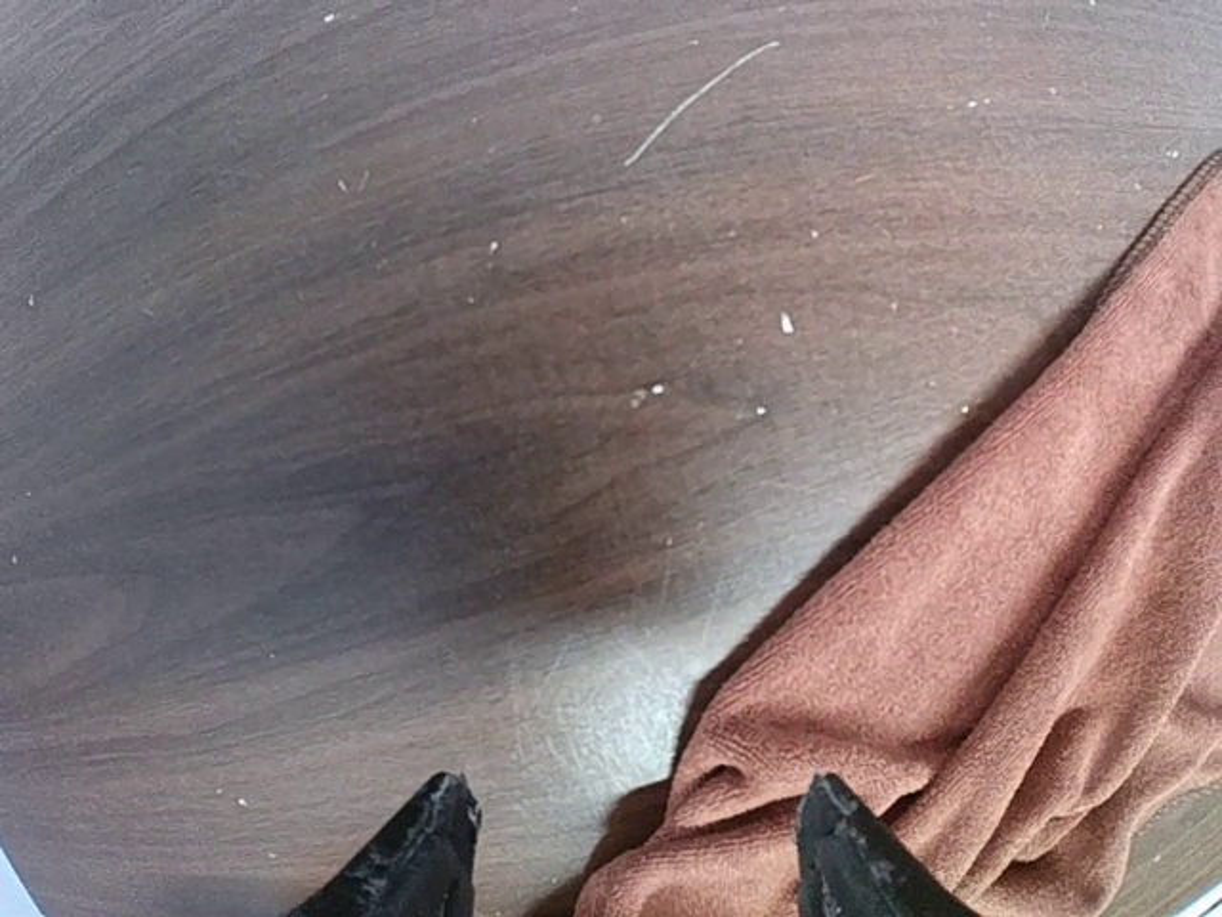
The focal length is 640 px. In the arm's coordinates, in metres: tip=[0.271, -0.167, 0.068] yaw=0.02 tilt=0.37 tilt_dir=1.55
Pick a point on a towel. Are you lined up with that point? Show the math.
Towel: at (1003, 673)
Where the gripper would land: (629, 681)
Error right in the image ≈ 0.104 m
Error up in the image ≈ -0.005 m
Image right, in the arm's axes = (cos(yaw), sin(yaw)) = (cos(0.02), sin(0.02)) = (1.000, 0.020)
Image up, in the arm's axes = (-sin(yaw), cos(yaw)) = (-0.020, 1.000)
Move = error right × image right + error up × image up = 0.104 × (1.000, 0.020) + (-0.005) × (-0.020, 1.000) = (0.104, -0.003) m
New position = tip + move = (0.271, -0.167) + (0.104, -0.003) = (0.375, -0.170) m
Length of the move = √(0.104² + (-0.003)²) = 0.104 m
Lined up (within 0.02 m)? 0.104 ≥ 0.02, so no
